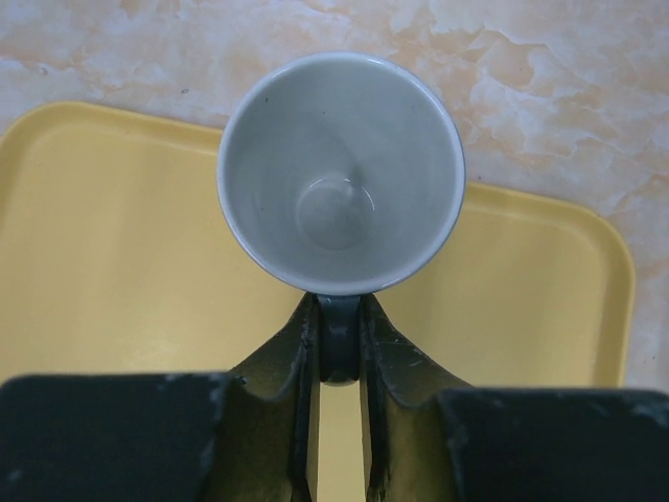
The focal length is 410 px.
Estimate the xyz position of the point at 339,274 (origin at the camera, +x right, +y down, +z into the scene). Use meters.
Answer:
(0.000, 0.007, 0.128)

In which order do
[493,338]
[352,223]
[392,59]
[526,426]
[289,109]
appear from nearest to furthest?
[526,426] < [289,109] < [352,223] < [493,338] < [392,59]

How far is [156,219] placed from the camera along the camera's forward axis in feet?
0.658

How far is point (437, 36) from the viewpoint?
21.5 centimetres

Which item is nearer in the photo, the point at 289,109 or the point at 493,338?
the point at 289,109

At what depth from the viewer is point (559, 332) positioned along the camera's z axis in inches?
7.56

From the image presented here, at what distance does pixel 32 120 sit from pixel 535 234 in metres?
0.255

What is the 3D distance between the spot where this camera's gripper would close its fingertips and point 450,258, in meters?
0.073

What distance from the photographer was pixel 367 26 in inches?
8.50

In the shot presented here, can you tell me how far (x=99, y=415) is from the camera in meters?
0.033

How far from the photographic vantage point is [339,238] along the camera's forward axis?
0.541ft

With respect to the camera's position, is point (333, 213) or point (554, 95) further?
point (554, 95)

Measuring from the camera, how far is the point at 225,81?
21.2 cm

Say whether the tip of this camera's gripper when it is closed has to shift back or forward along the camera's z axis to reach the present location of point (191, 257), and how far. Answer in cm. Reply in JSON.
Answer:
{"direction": "forward", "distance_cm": 4.9}

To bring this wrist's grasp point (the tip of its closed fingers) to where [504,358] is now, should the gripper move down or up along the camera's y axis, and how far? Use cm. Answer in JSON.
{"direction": "down", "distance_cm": 3.1}

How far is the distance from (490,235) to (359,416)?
0.107 metres

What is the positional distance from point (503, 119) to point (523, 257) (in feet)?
0.236

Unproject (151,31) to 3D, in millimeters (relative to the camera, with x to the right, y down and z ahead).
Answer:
(-101, -118, 216)

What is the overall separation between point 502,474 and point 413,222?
0.348ft

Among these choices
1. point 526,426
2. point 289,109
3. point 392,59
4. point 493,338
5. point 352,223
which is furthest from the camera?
point 392,59

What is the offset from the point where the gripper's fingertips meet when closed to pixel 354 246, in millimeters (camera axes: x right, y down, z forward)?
(5, -21, 13)

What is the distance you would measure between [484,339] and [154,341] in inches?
6.18

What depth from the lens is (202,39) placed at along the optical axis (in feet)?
0.706

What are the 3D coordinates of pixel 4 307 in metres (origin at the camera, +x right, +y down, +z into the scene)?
(-0.162, 0.027, 0.196)

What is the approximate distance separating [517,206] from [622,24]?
11.9 centimetres

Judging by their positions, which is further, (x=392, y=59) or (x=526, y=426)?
(x=392, y=59)

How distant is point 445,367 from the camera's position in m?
0.191
